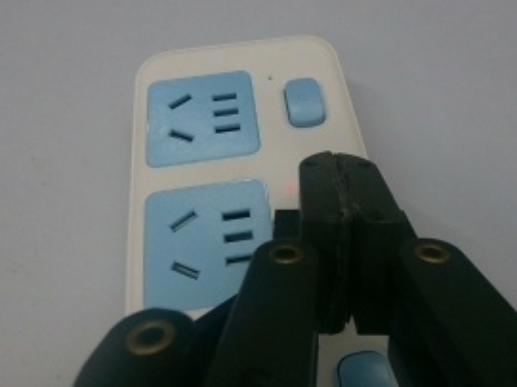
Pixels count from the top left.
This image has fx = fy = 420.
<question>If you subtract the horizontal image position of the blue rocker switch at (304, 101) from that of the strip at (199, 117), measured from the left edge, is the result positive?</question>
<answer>No.</answer>
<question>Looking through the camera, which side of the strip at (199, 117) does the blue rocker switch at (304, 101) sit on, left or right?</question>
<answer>Right.</answer>
